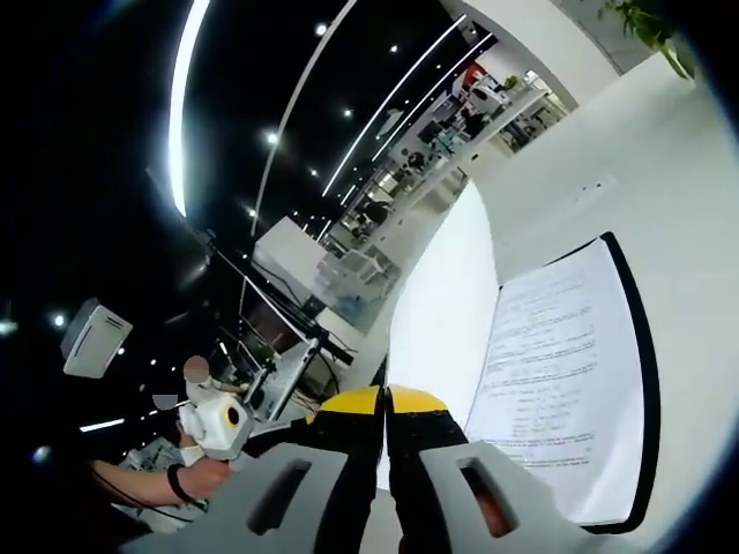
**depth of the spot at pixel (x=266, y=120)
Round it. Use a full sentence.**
The camera's distance to the spot at pixel (x=266, y=120) comes out to 2.4 m.

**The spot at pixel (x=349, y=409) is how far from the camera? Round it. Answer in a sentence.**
Looking through the camera, the spot at pixel (x=349, y=409) is about 0.1 m away.

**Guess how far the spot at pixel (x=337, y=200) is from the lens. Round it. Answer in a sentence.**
The depth at the spot at pixel (x=337, y=200) is 5.2 m.

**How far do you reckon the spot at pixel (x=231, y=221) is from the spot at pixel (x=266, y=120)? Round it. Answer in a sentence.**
As the crow flies, the spot at pixel (x=231, y=221) to the spot at pixel (x=266, y=120) is 1.8 m.

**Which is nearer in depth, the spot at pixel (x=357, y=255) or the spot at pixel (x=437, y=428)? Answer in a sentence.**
In the comparison between the spot at pixel (x=357, y=255) and the spot at pixel (x=437, y=428), the closer to the camera is the spot at pixel (x=437, y=428).

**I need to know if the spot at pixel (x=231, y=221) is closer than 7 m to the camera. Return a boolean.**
True

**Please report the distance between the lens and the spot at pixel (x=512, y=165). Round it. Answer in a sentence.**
From the lens, the spot at pixel (x=512, y=165) is about 0.7 m away.

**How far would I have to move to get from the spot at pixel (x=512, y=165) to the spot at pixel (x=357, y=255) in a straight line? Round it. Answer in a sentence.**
The straight-line distance between the spot at pixel (x=512, y=165) and the spot at pixel (x=357, y=255) is 2.8 m.

